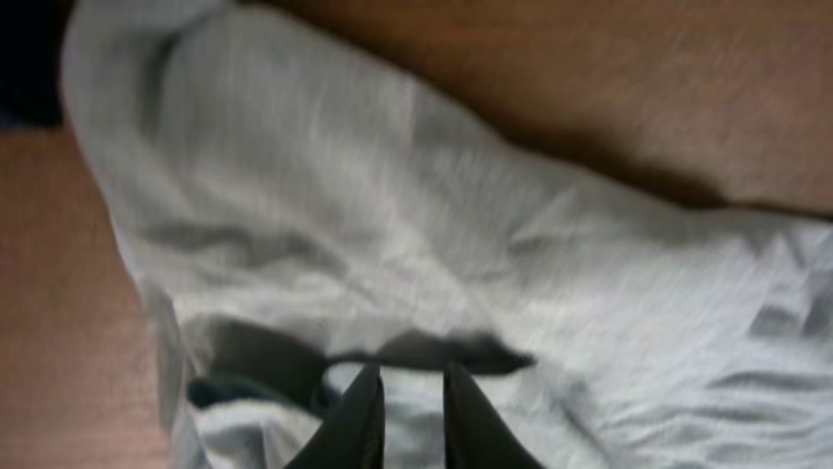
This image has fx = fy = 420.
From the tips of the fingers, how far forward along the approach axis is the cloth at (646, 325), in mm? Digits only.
25
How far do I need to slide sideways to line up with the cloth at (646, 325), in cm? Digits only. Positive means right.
6.5
